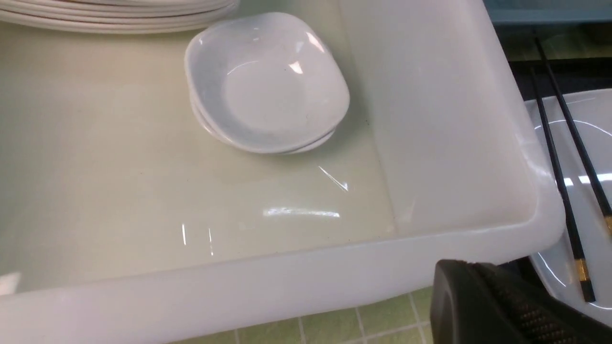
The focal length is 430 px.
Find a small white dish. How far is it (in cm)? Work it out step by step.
Location: (266, 81)
Endpoints: (239, 18), (295, 149)
Span in the image = sqrt((295 - 239)**2 + (149 - 18)**2) = 142 px
True span ~ 12.0 cm
Distance = focal length * true span / span in the image = 430 * 12.0 / 142 = 36.3 cm
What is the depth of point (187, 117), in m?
0.364
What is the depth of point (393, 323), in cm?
34.3
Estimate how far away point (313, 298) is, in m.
0.200
